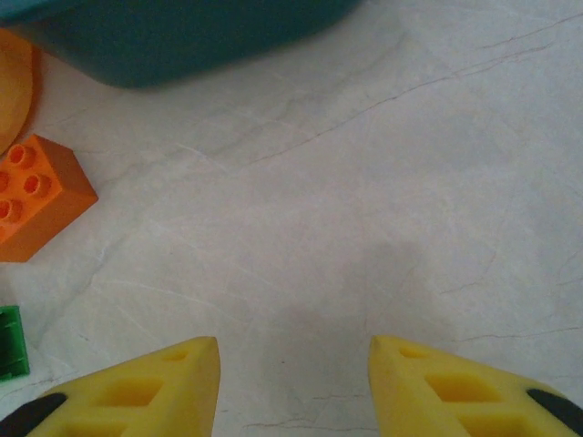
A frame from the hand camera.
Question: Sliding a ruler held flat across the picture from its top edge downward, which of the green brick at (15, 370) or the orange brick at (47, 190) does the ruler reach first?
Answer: The orange brick.

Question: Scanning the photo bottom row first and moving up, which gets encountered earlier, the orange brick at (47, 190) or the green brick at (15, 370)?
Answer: The green brick.

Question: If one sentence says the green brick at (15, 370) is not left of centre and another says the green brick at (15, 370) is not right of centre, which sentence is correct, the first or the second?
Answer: The second.

